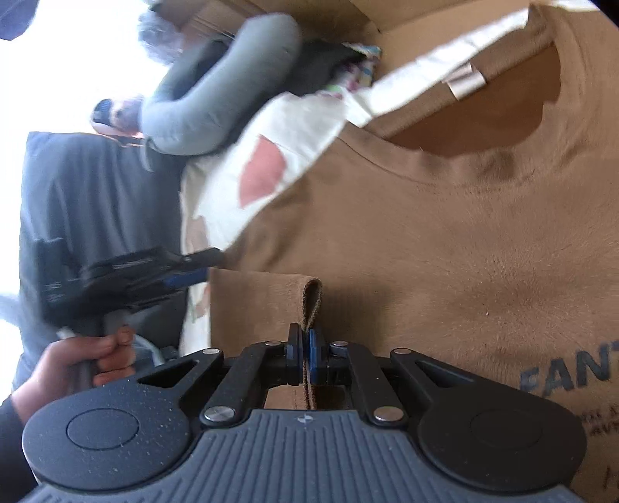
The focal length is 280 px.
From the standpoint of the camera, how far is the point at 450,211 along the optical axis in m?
0.13

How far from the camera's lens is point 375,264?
166 mm

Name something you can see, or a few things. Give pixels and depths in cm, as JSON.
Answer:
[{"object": "brown T-shirt", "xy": [444, 240], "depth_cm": 13.2}]

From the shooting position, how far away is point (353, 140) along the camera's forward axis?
0.20 m

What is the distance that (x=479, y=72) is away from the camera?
0.13m

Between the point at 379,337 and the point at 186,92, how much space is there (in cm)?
42.0

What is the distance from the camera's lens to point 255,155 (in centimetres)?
26.8

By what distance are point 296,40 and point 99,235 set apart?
1.362ft

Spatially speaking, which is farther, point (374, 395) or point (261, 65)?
point (261, 65)

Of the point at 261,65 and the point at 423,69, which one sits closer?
the point at 423,69

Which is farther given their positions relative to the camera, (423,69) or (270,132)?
(270,132)

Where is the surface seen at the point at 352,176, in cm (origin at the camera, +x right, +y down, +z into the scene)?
(3.3, -6.0, 19.7)

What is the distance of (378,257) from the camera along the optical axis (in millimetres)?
165

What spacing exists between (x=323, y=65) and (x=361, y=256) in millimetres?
236

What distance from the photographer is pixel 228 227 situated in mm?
304

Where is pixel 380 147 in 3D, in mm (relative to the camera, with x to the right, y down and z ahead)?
(52, -78, 183)

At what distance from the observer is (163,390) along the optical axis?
0.200 ft

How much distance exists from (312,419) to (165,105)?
423 mm
